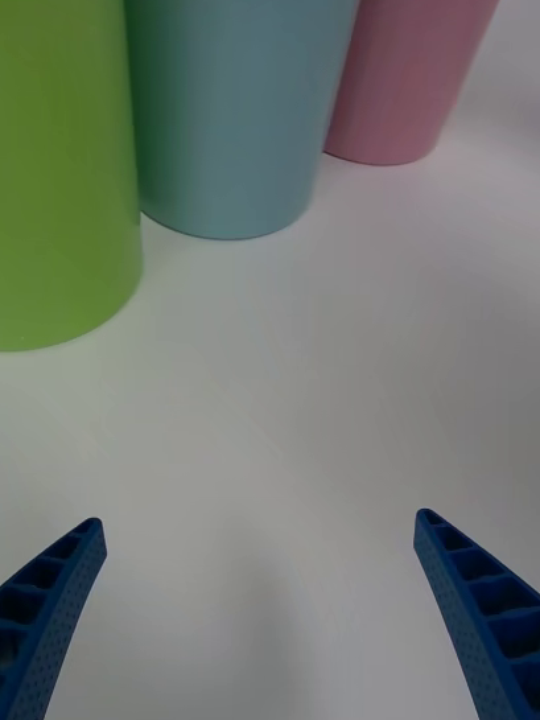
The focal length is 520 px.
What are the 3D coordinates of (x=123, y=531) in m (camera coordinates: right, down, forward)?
(-0.072, 0.085, 0.251)

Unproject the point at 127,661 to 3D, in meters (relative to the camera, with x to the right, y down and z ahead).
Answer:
(-0.064, 0.134, 0.223)

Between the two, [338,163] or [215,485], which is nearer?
[215,485]

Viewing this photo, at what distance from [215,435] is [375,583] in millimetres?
113

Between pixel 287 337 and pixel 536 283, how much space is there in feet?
0.67

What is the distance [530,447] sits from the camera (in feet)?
1.03

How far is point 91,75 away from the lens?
202 millimetres

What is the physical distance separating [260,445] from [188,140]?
0.18m

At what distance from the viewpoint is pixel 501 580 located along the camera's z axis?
0.391 feet

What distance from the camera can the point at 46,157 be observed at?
0.21 meters

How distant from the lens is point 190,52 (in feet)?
0.83

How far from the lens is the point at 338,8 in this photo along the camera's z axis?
26.9cm

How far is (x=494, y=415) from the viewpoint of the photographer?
12.71 inches

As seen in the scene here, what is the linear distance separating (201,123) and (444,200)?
0.24 metres

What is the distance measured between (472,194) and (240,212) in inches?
8.57

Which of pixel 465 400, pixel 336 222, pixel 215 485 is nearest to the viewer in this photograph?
pixel 215 485

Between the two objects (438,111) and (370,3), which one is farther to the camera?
(438,111)

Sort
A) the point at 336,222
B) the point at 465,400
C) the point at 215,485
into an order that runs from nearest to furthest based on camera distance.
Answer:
the point at 215,485 → the point at 465,400 → the point at 336,222

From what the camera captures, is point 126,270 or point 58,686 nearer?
point 58,686

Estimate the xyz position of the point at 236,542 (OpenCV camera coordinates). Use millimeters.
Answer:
(-17, 91, 256)

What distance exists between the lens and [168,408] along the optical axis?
290 mm

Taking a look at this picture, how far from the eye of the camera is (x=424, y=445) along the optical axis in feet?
1.00

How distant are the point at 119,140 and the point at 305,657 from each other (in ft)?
0.83
